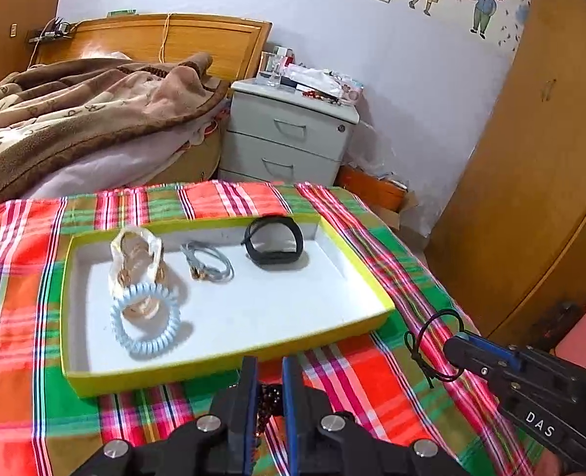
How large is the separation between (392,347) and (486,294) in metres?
0.810

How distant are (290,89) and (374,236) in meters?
0.736

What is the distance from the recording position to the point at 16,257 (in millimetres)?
207

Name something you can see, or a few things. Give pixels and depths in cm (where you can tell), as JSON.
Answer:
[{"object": "yellow-rimmed white tray", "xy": [228, 314], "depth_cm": 24.5}, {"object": "wooden wardrobe", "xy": [569, 168]}, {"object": "blue spiral band", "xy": [145, 320]}, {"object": "dark beaded bracelet", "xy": [268, 398]}, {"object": "grey cord bracelet", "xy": [206, 262]}, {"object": "black wristband", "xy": [273, 241], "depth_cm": 34.1}]

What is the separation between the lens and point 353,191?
3.951 ft

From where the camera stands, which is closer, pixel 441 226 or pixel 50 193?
pixel 50 193

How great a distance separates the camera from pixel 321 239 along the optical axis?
363 mm

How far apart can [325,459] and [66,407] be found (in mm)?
187

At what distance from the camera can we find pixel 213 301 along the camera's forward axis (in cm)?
25.1

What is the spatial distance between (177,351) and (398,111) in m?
1.345

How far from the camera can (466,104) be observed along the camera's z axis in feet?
3.764

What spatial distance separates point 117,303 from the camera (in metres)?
0.181

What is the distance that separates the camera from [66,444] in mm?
116

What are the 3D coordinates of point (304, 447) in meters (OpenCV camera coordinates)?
(0.004, 0.052, 0.063)

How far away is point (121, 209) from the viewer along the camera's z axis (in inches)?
12.46

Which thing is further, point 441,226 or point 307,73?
point 441,226

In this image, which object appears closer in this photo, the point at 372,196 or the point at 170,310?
the point at 170,310

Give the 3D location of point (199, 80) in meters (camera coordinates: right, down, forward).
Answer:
(-0.276, -0.503, 0.823)
